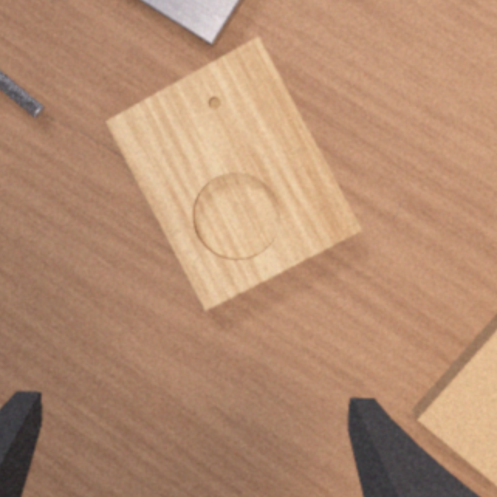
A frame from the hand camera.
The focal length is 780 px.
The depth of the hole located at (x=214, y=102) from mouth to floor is 0.005 metres.
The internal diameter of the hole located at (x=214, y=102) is 0.004 metres.
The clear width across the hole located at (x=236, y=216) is 0.031 metres.
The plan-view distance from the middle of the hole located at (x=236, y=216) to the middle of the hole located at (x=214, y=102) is 0.040 metres.
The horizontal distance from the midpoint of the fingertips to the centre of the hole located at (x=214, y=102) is 0.060 metres.
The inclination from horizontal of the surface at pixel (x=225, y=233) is 0 degrees.
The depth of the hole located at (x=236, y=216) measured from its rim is 0.006 metres.
